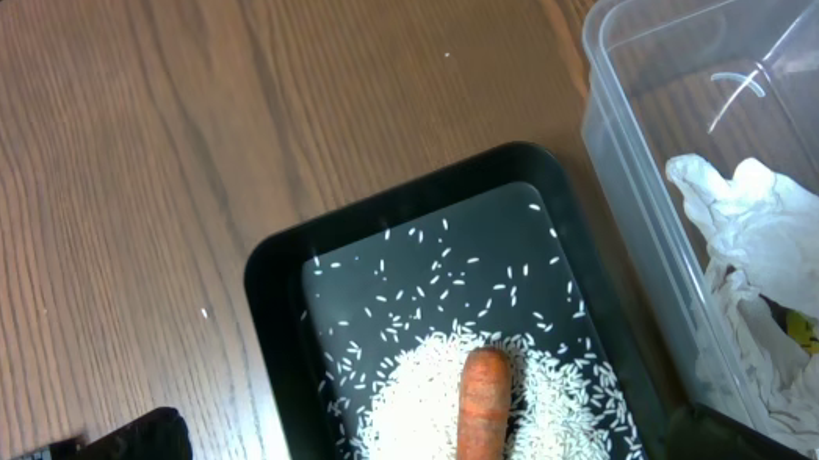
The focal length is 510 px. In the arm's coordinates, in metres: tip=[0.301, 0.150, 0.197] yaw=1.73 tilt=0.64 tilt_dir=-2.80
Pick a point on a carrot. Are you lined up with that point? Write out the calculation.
Carrot: pixel (484, 409)
Spot straight below the gripper: (463, 375)
Offset right in the image ≈ 0.010 m
Offset up in the image ≈ -0.017 m
Image right, in the arm's axes = (cos(yaw), sin(yaw)) = (cos(1.73), sin(1.73)) = (-0.159, 0.987)
Image up, in the arm's axes = (-sin(yaw), cos(yaw)) = (-0.987, -0.159)
Move = offset right * image right + offset up * image up = 0.010 * (-0.159, 0.987) + (-0.017) * (-0.987, -0.159) = (0.015, 0.013) m
New position = tip + move = (0.301, 0.150) + (0.015, 0.013) = (0.316, 0.163) m
Distance to move = sqrt(0.015^2 + 0.013^2) = 0.01985 m
Lined up (within 0.02 m)? 0.01985 < 0.02, so yes
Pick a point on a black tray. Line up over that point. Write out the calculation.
Black tray: pixel (310, 294)
Spot straight below the gripper: (463, 375)
Offset right in the image ≈ -0.097 m
Offset up in the image ≈ 0.045 m
Image right, in the arm's axes = (cos(yaw), sin(yaw)) = (cos(1.73), sin(1.73)) = (-0.159, 0.987)
Image up, in the arm's axes = (-sin(yaw), cos(yaw)) = (-0.987, -0.159)
Move = offset right * image right + offset up * image up = -0.097 * (-0.159, 0.987) + 0.045 * (-0.987, -0.159) = (-0.029, -0.103) m
New position = tip + move = (0.301, 0.150) + (-0.029, -0.103) = (0.272, 0.047) m
Distance to move = sqrt((-0.029)^2 + (-0.103)^2) = 0.107 m
Lined up before the move (within 0.02 m)? 0.107 >= 0.02, so no
